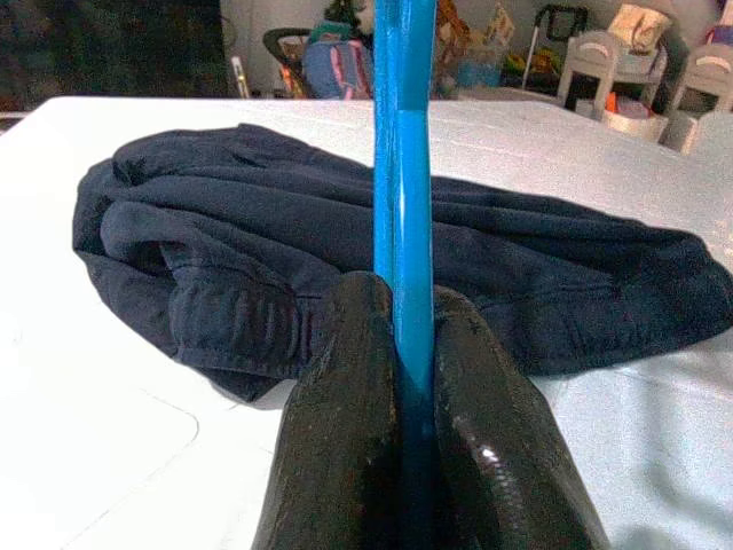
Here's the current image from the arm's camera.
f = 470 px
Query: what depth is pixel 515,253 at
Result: Somewhere near 10 inches.
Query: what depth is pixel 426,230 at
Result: Somewhere near 3 inches.
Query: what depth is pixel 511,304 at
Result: Somewhere near 9 inches.
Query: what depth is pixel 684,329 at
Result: Somewhere near 9 inches.
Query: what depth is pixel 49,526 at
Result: Somewhere near 6 inches.
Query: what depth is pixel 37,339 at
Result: Somewhere near 9 inches.
